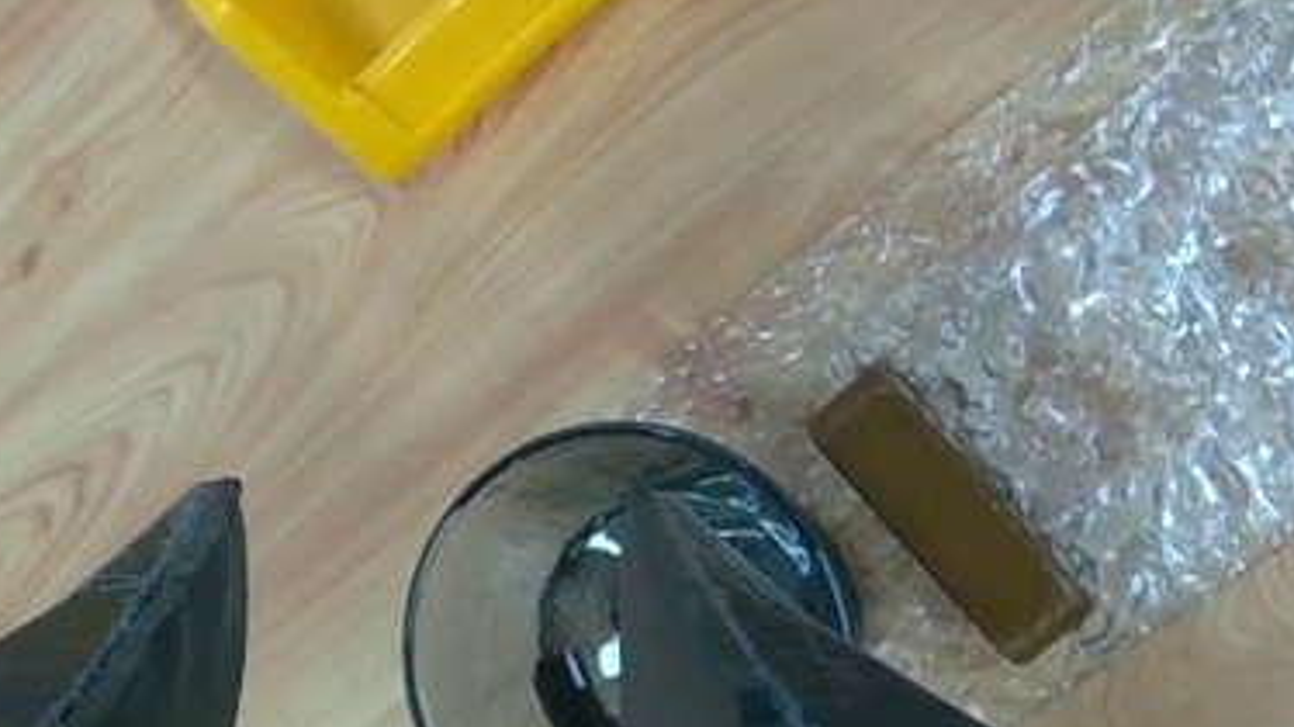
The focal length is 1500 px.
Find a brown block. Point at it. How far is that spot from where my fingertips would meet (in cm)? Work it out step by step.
Where the fingertips would meet: pixel (428, 512), depth ≈ 14.9 cm
Brown block: pixel (887, 451), depth ≈ 28.1 cm
Forward = object depth - fingertip depth = 28.1 - 14.9 = 13.2 cm
Right of the fingertips ≈ 8.5 cm
Down from the fingertips ≈ 0.4 cm
Distance = sqrt(forward^2 + right^2 + down^2) = sqrt(13.2^2 + 8.5^2 + 0.4^2) = 15.7 cm
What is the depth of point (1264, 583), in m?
0.328
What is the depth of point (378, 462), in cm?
40.9
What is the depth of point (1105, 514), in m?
0.337
